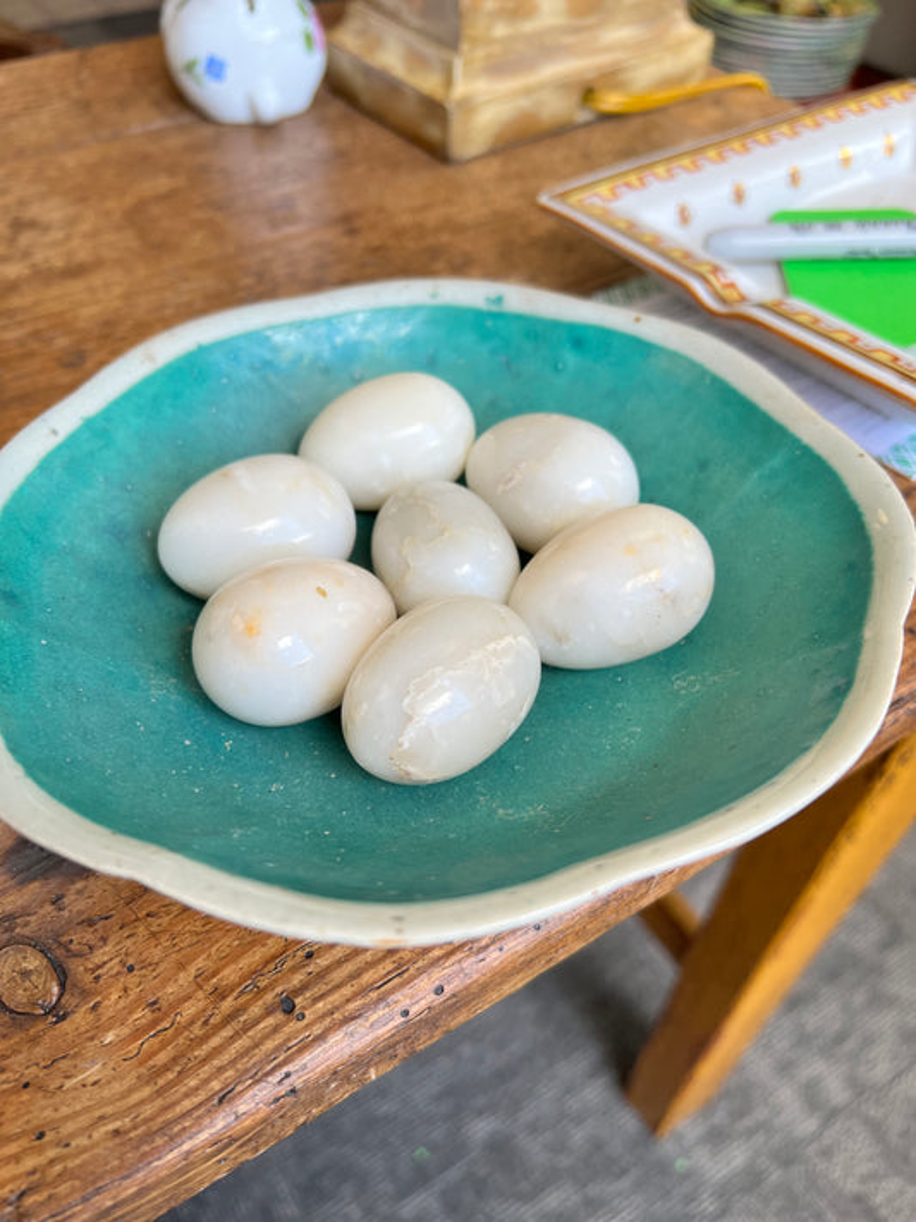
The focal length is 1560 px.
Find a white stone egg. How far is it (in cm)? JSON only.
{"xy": [616, 586], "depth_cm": 44.1}
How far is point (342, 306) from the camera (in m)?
0.53
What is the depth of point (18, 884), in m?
0.42
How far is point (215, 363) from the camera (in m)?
0.51
